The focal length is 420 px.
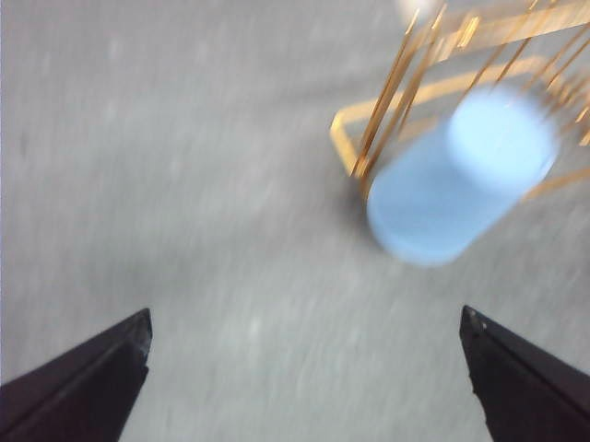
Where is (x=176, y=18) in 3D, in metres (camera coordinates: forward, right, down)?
(0.420, -0.130, -0.201)

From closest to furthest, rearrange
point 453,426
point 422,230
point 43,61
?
point 422,230
point 453,426
point 43,61

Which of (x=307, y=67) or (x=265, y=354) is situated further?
(x=307, y=67)

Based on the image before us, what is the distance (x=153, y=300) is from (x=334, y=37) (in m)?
0.304

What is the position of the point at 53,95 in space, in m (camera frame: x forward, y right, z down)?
(0.381, -0.230, -0.114)

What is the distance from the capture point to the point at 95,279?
12.97 inches

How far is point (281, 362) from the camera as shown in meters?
0.319

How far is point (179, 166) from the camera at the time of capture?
1.202ft

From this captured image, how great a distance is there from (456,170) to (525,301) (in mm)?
180

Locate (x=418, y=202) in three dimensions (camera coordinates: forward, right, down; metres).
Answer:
(0.267, 0.071, -0.012)

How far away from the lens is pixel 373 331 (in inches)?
13.03

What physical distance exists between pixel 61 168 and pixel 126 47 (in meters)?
0.135

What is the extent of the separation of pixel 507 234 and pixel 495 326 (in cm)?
30.0

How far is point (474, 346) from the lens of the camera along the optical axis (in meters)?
0.099

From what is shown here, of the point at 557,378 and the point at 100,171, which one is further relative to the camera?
the point at 100,171

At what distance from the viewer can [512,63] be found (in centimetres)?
42.2

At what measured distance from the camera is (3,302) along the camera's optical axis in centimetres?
31.9

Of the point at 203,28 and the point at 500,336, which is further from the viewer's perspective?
the point at 203,28

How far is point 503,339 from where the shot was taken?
0.296 ft

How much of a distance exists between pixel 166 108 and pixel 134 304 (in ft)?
0.585

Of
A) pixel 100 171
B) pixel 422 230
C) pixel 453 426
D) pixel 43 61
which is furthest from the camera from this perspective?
pixel 43 61

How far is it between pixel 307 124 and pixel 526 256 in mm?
224

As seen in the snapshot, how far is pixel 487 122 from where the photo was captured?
0.230 meters
